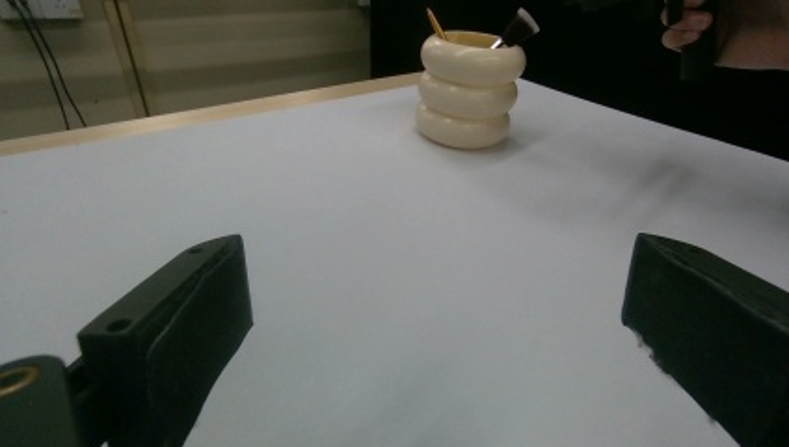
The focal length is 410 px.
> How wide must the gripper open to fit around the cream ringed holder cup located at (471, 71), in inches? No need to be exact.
4 in
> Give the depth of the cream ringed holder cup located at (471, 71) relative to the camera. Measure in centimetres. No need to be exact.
37 cm
